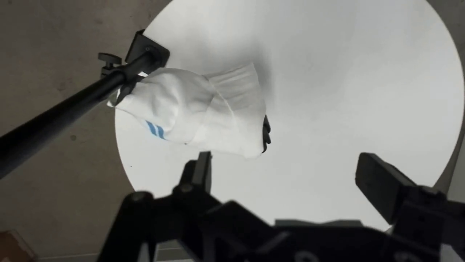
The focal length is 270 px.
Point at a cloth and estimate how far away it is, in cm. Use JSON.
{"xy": [203, 109], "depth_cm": 41.6}
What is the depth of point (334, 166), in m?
0.709
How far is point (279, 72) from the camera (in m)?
0.624
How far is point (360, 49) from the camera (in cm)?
59.2
